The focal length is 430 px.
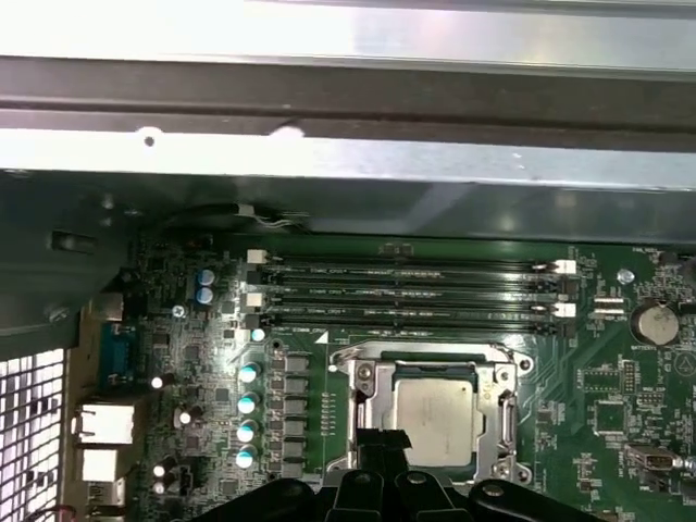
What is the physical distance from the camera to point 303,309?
0.712ft

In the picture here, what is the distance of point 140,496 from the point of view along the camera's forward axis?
212 millimetres

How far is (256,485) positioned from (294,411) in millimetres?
44

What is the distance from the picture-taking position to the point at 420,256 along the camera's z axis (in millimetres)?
219

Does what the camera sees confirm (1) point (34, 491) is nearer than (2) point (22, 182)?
No

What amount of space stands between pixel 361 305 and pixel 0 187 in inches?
5.93

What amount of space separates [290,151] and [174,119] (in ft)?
0.066

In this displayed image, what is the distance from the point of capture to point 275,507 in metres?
0.092

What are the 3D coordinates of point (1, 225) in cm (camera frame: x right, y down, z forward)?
(-8.9, -1.1, 10.9)

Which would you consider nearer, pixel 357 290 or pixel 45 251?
pixel 45 251

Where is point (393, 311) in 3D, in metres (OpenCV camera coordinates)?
(0.023, 0.023, 0.218)

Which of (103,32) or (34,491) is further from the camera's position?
(34,491)

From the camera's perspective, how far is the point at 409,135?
72mm

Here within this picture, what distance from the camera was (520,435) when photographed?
21.7 cm

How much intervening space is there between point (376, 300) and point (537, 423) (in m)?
0.103

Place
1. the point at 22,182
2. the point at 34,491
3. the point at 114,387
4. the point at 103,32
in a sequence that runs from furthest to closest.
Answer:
the point at 114,387 > the point at 34,491 > the point at 22,182 > the point at 103,32

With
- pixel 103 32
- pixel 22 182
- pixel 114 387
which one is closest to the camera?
pixel 103 32

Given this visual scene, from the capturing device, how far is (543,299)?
0.214 m

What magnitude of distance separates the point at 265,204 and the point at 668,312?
0.205m

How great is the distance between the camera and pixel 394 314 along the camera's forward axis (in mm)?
218

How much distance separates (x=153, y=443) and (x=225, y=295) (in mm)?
82

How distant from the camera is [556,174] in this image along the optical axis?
0.236 feet

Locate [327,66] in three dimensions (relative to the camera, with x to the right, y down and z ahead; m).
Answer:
(-0.003, -0.033, 0.071)
